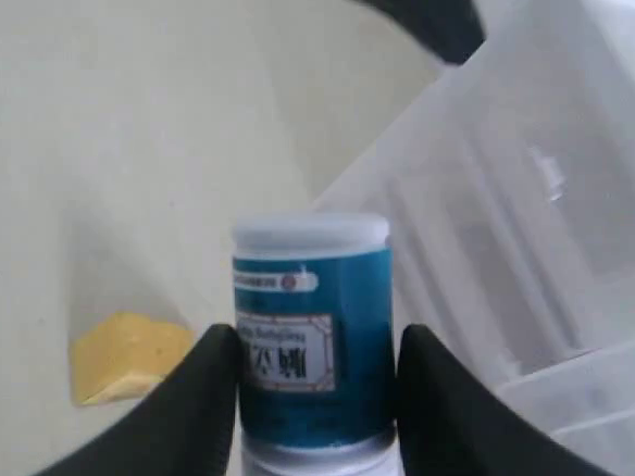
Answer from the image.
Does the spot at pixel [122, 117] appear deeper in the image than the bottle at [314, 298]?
yep
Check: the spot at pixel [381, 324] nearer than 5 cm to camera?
nope
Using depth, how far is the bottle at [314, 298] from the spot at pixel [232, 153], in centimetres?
Somewhere around 32.4 cm.
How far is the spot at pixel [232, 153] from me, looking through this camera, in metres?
I'd estimate 0.413 m.
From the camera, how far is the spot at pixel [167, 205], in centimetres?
It's 36.5 cm away.
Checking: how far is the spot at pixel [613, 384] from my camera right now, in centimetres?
Roughly 26.3 cm.
